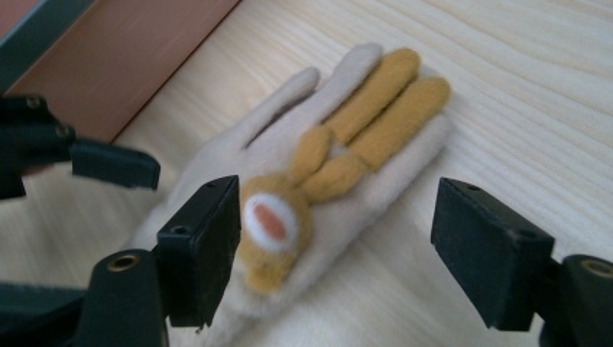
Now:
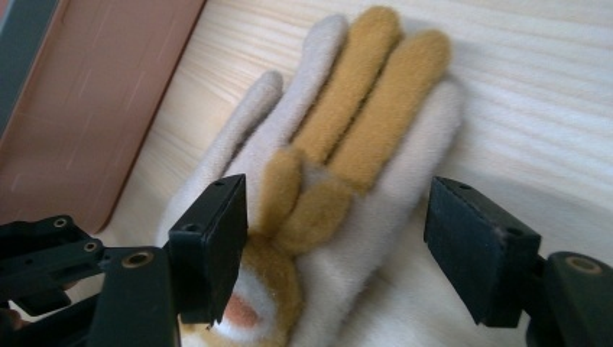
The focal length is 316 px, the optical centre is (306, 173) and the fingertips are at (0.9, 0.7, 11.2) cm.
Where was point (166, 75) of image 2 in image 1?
[199, 40]
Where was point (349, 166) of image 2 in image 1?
[366, 151]
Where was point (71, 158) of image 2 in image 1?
[95, 86]
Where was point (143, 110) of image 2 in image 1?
[170, 63]
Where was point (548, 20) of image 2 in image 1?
[511, 96]
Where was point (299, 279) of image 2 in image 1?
[311, 221]
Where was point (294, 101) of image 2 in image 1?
[333, 95]
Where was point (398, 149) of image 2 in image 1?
[402, 149]
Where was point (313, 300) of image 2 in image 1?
[318, 238]
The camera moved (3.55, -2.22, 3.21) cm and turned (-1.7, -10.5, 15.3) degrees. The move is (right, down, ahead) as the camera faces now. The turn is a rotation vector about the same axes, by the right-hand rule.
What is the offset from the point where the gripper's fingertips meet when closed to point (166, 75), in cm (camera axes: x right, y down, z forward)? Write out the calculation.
Same point in image 1: (199, 40)
Lens distortion: small
Without the rotation = (199, 40) rotated by (1.7, 10.5, -15.3) degrees = (228, 61)
Parallax in x = 228 - 166 = 62 px
Pixels from centre = 228 - 306 = -78 px
Depth = (focal length * move right - pixels from centre * move ahead) / parallax = (316 * 3.55 - (-78) * 3.21) / 62 = (1121.8 - (-250.38)) / 62 = 1372.18 / 62 = 22.1 cm
Right of the camera = (x - centre x) * depth / focal length = (166 - 306) * 22.1 / 316 = -9.8 cm
Down from the camera = (y - centre y) * depth / focal length = (75 - 173) * 22.1 / 316 = -6.9 cm
From the fingertips = (right, down, depth) - fingertips = (-9.8, -6.9, 22.1) - (0.9, 0.7, 11.2) = (-10.7, -7.6, 10.9) cm
Between the fingers? no
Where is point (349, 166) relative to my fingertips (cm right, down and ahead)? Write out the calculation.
Same point in image 1: (366, 151)
Lens distortion: small
Without the rotation = (366, 151) rotated by (1.7, 10.5, -15.3) degrees = (419, 116)
Parallax in x = 419 - 349 = 70 px
Pixels from centre = 419 - 306 = 113 px
Depth = (focal length * move right - pixels from centre * move ahead) / parallax = (316 * 3.55 - 113 * 3.21) / 70 = (1121.8 - 362.73) / 70 = 759.07 / 70 = 10.8 cm
Right of the camera = (x - centre x) * depth / focal length = (349 - 306) * 10.8 / 316 = 1.5 cm
Down from the camera = (y - centre y) * depth / focal length = (166 - 173) * 10.8 / 316 = -0.2 cm
From the fingertips = (right, down, depth) - fingertips = (1.5, -0.2, 10.8) - (0.9, 0.7, 11.2) = (0.6, -0.9, -0.4) cm
Between the fingers? yes
